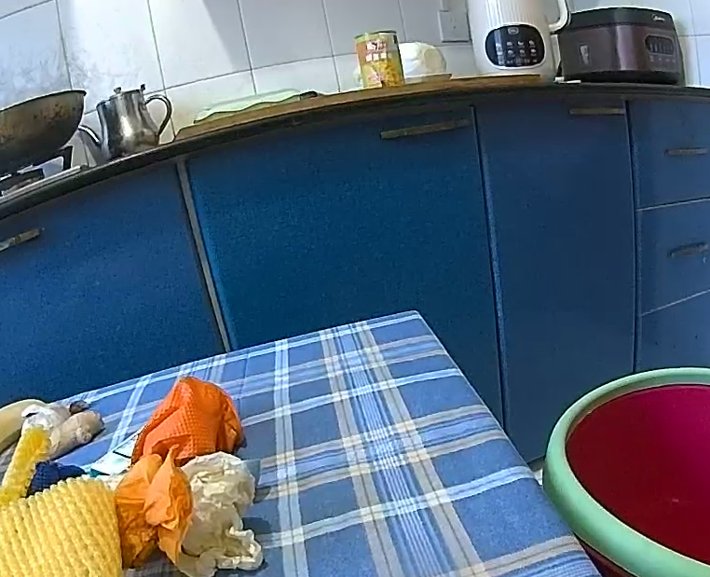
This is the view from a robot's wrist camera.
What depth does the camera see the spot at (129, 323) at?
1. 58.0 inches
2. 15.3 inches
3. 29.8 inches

3. 29.8 inches

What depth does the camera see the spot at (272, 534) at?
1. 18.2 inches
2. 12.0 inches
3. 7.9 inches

2. 12.0 inches

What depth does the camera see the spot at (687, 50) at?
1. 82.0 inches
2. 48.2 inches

2. 48.2 inches

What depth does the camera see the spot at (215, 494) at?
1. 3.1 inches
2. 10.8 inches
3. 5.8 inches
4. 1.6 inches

2. 10.8 inches

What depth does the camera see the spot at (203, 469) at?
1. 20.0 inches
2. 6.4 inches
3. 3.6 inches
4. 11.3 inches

4. 11.3 inches

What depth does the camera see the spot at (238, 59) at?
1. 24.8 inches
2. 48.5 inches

2. 48.5 inches

